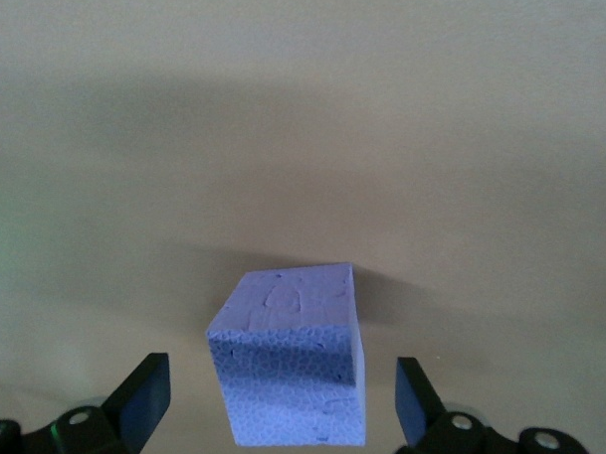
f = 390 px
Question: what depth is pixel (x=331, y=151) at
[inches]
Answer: 7.2 inches.

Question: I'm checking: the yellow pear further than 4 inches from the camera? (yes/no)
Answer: I don't see any yellow pear in this image.

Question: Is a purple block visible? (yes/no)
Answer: Yes.

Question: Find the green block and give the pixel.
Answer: I can't see the green block here.

